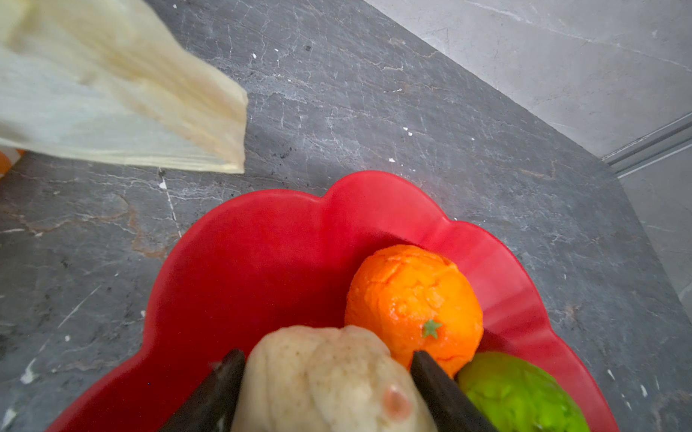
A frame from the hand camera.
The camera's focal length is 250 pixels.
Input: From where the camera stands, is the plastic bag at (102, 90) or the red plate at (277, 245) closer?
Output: The plastic bag.
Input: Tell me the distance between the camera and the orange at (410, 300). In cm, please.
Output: Around 12 centimetres.
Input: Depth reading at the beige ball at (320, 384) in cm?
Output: Around 6 centimetres.
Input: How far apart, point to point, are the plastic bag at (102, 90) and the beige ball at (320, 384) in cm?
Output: Around 9 centimetres.
